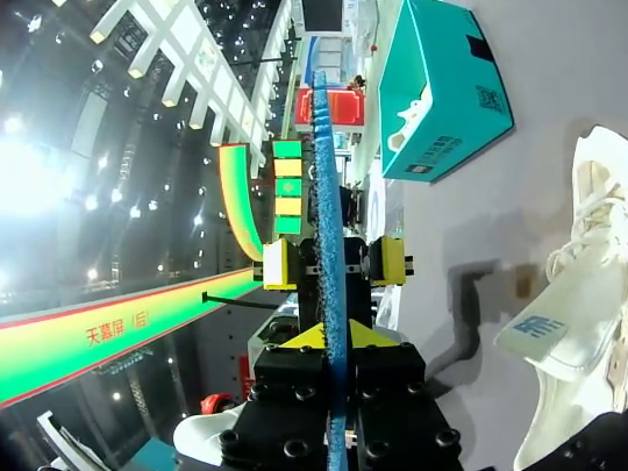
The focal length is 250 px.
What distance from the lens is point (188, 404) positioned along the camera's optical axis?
577.2 centimetres

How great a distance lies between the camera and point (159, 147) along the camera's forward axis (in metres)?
5.142

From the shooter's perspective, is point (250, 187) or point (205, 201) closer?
point (205, 201)

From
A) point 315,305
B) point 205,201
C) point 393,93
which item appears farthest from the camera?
point 205,201

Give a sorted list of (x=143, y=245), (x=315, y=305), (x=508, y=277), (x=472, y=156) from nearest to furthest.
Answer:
(x=315, y=305)
(x=508, y=277)
(x=472, y=156)
(x=143, y=245)

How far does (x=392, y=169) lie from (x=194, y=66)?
24.739 feet

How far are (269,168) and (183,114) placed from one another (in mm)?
3448

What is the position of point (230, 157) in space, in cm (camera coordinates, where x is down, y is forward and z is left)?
(-244.7, 728.7, 268.2)

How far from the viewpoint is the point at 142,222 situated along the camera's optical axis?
4.899m

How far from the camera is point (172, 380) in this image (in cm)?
540.1

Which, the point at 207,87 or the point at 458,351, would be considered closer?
the point at 458,351

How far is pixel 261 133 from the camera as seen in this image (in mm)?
8106

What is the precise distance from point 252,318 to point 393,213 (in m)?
5.729

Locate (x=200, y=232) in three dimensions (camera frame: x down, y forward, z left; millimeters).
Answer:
(-98, 6953, 3452)

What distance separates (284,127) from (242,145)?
1.689 metres

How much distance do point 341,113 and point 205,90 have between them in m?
4.255

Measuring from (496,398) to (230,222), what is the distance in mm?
8202

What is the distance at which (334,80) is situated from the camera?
6.979 m

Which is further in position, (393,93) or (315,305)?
(393,93)

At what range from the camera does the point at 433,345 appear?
1.690 feet

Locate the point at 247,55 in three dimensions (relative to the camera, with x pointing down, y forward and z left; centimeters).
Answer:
(-660.4, 712.2, 266.9)

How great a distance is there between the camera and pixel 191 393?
19.713ft

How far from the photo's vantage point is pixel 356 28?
4999 mm
